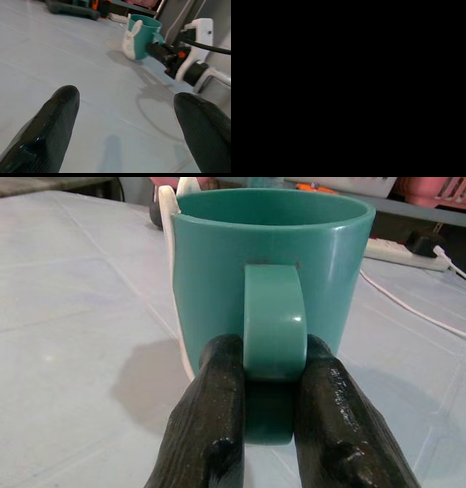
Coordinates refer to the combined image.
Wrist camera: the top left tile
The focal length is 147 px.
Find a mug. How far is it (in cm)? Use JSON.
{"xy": [140, 36], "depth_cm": 33.4}
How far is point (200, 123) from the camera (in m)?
0.073
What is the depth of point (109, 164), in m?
0.152
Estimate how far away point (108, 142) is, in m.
0.173
